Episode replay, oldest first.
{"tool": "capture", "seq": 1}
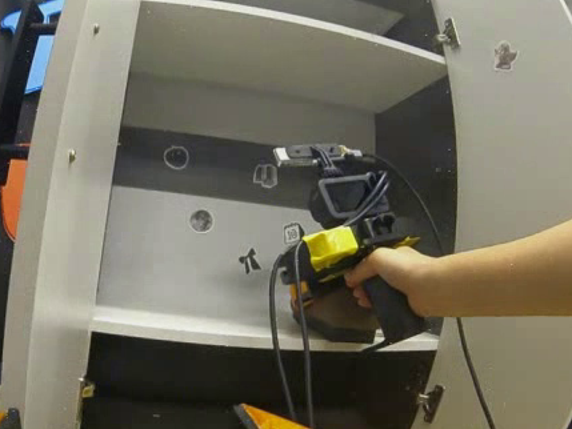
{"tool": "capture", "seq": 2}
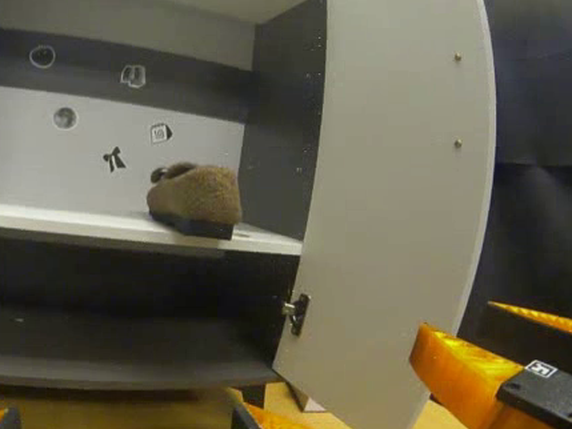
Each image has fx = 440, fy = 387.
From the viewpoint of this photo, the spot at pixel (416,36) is 39.9 centimetres away.
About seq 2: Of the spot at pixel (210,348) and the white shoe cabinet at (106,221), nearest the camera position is the white shoe cabinet at (106,221).
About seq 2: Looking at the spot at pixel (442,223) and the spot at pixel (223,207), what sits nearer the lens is the spot at pixel (442,223).
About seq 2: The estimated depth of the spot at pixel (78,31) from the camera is 61.0 centimetres.
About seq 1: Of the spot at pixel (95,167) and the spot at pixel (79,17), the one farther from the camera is the spot at pixel (95,167).
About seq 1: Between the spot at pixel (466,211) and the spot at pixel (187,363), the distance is 50.1 centimetres.
